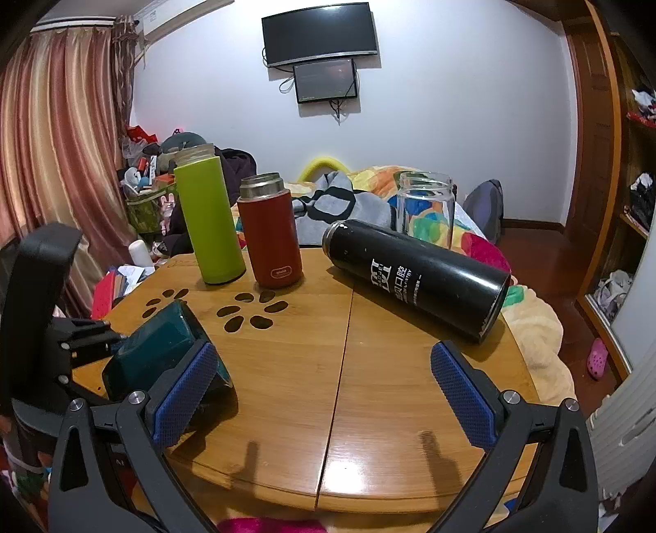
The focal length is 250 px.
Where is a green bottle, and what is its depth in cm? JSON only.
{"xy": [209, 222], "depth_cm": 28.3}
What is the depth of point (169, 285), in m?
0.338
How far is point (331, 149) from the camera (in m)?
1.625
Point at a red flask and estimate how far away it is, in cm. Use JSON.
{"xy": [271, 238], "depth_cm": 26.3}
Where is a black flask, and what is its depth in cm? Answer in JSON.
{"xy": [418, 279], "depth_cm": 19.9}
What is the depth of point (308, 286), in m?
0.292
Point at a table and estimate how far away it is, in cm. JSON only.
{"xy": [369, 369], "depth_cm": 18.0}
